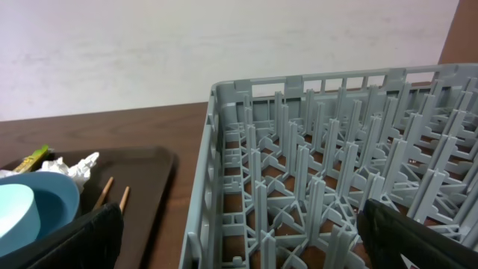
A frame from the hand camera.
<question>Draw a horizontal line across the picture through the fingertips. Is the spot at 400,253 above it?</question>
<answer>No.</answer>
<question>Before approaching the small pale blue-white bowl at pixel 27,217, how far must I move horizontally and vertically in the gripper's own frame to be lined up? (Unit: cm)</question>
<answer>Move 23.0cm to the left and 12.1cm down.</answer>
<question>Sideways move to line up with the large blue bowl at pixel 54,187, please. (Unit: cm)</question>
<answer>About 24.4cm to the left, I think.</answer>
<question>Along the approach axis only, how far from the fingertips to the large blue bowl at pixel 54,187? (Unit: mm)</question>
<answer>The large blue bowl at pixel 54,187 is 187mm ahead.</answer>
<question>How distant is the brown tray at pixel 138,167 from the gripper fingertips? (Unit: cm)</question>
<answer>Close to 34.3cm.</answer>
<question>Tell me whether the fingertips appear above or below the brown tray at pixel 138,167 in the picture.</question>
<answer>The fingertips appear below the brown tray at pixel 138,167 in the picture.</answer>
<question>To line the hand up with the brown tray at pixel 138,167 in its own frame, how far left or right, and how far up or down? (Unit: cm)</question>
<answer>Go 16.3cm to the left and 14.4cm down.</answer>
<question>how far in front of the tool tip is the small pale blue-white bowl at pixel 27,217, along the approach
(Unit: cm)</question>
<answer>Roughly 12.7cm.</answer>
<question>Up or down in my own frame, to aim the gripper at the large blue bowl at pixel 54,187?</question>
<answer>Move the gripper down.</answer>
